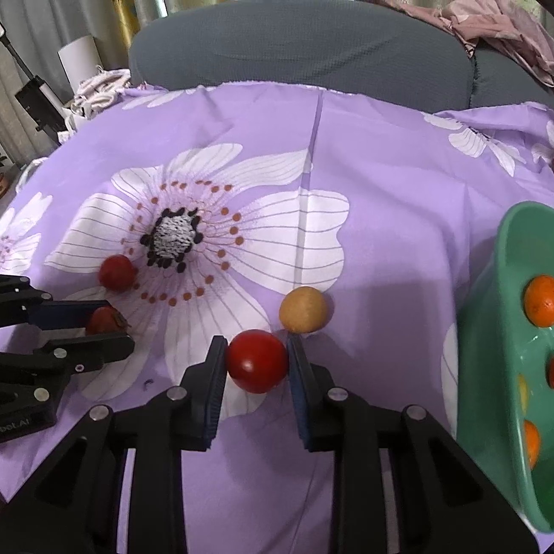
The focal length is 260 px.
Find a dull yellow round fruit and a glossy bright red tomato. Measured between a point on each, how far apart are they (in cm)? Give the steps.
Dull yellow round fruit: at (304, 310), depth ≈ 13.5 cm
Glossy bright red tomato: at (256, 361), depth ≈ 10.4 cm
Difference across the image ≈ 3.0 cm
Depth difference = 13.5 - 10.4 = 3.1 cm
Distance = √(difference across the image² + depth difference²) = √(3.0² + 3.1²) = 4.3 cm
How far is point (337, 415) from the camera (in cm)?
7.0
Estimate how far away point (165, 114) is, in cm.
32.4
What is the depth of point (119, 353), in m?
0.13
